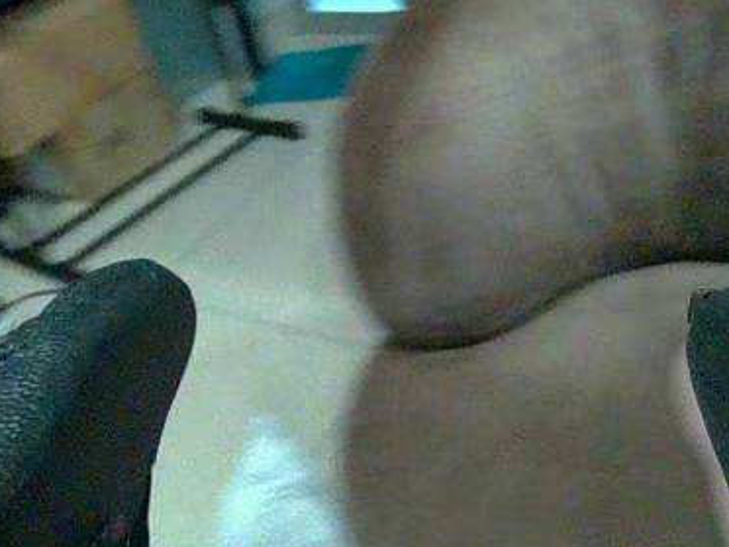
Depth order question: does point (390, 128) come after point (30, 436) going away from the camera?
yep
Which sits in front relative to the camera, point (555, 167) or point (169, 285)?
point (169, 285)
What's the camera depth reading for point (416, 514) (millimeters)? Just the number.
604
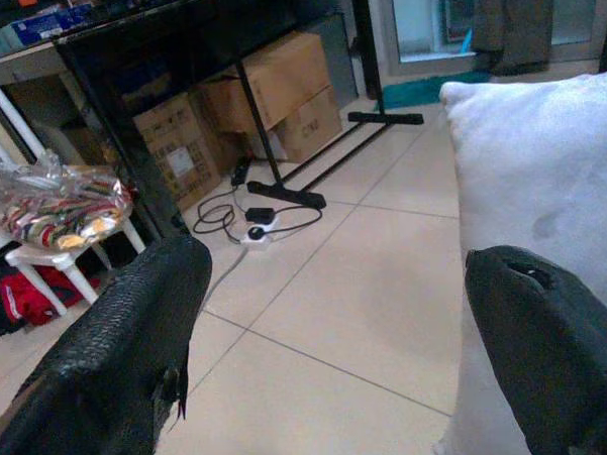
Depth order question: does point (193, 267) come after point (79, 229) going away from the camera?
nope
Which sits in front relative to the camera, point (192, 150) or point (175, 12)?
point (175, 12)
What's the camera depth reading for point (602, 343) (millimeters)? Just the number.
62
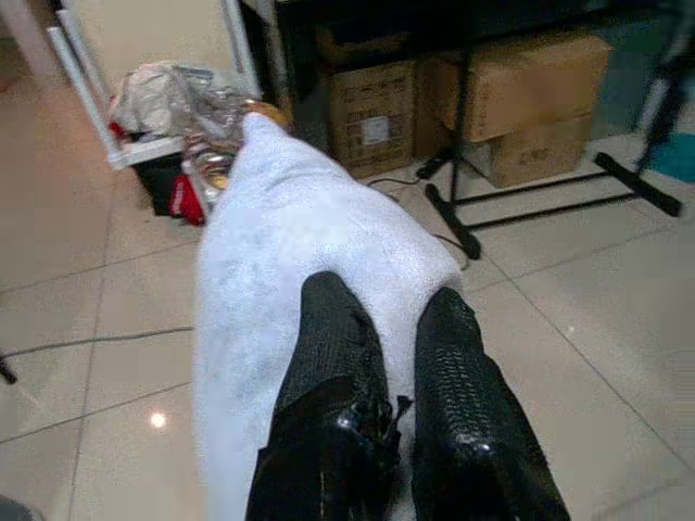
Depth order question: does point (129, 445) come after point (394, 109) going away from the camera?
nope
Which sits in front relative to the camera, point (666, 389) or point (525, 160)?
point (666, 389)
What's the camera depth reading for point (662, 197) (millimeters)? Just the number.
1279
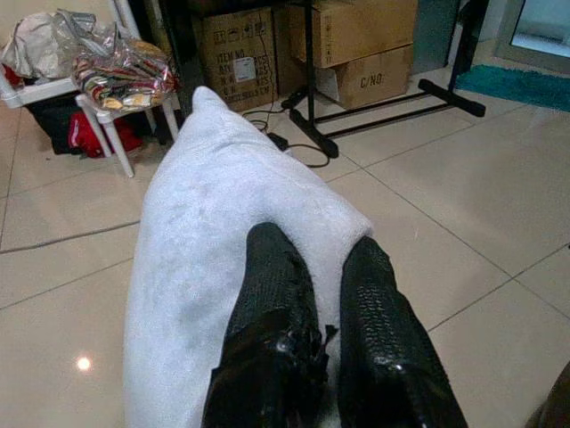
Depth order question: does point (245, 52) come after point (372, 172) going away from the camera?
yep
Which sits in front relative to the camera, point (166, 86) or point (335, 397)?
point (335, 397)
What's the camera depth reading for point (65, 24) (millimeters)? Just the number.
1160
